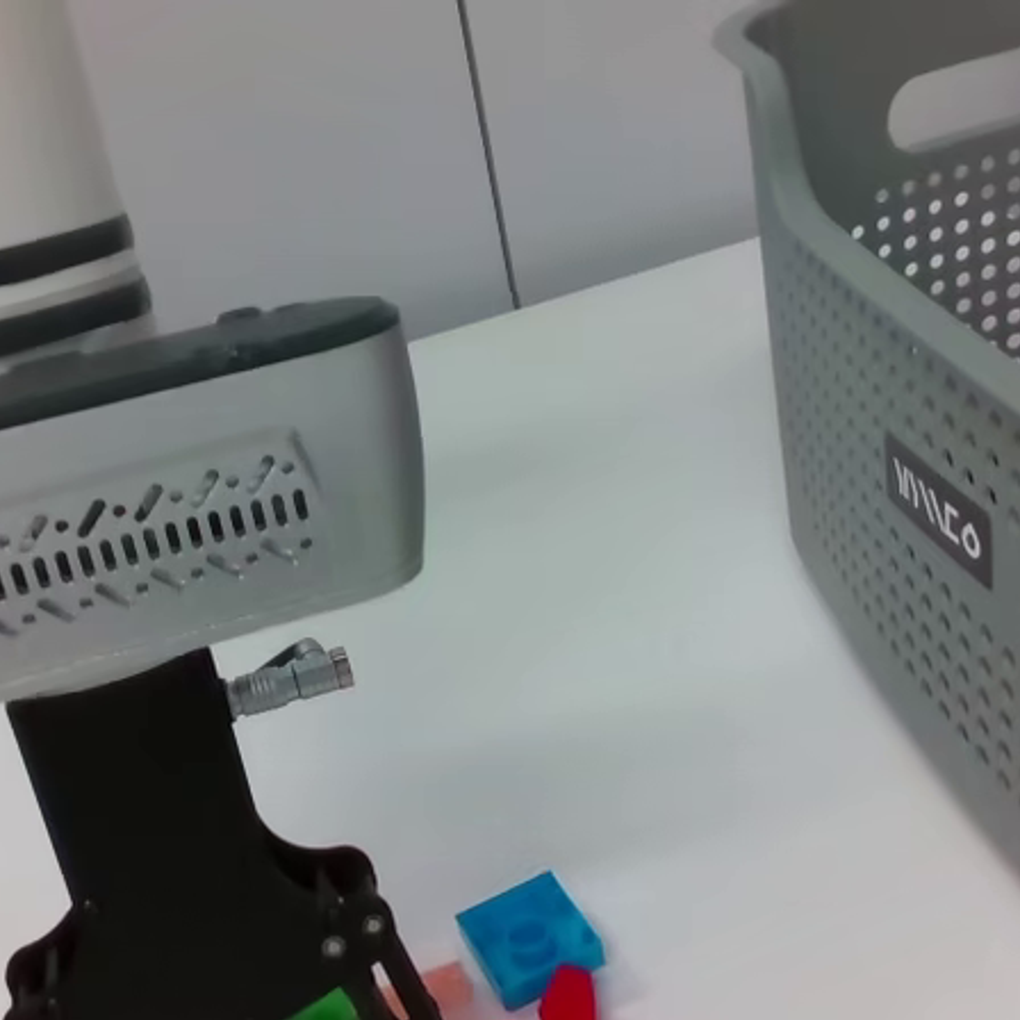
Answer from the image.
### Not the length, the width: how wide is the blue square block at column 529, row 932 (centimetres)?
3.1

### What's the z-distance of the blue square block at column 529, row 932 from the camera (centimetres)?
39.1

